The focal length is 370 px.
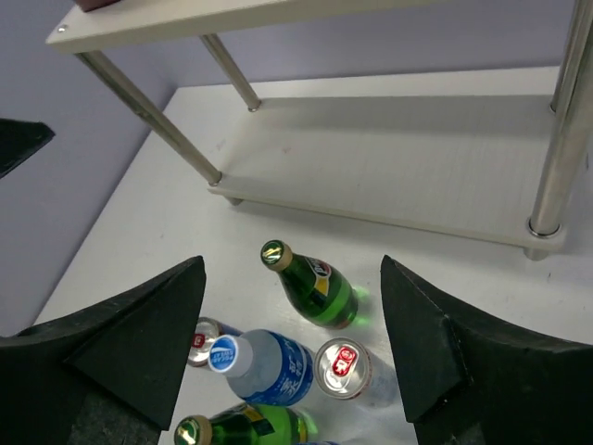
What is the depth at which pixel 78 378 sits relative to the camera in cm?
6.8

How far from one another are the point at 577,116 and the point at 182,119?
2.593 feet

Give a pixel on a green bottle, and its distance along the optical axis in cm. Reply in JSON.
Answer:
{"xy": [321, 283], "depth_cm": 38.1}

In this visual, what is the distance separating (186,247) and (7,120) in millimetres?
383

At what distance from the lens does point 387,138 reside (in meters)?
0.50

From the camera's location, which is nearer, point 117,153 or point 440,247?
point 440,247

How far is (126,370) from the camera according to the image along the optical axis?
0.09 m

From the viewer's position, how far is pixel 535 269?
1.353 ft

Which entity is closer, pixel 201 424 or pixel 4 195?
pixel 201 424

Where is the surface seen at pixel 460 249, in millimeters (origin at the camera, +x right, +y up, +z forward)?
(197, -37, 456)

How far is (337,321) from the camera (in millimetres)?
433

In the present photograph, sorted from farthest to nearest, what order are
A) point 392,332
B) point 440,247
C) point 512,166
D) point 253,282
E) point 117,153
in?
point 117,153, point 253,282, point 440,247, point 512,166, point 392,332

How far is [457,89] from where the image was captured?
1.888ft

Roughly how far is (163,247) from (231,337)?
1.439 ft

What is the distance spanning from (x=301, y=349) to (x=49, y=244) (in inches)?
25.37

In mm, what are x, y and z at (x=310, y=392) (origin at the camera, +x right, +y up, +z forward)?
(8, -212, 447)

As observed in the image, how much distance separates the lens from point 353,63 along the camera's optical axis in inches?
26.03

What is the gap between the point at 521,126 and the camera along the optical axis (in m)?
0.43
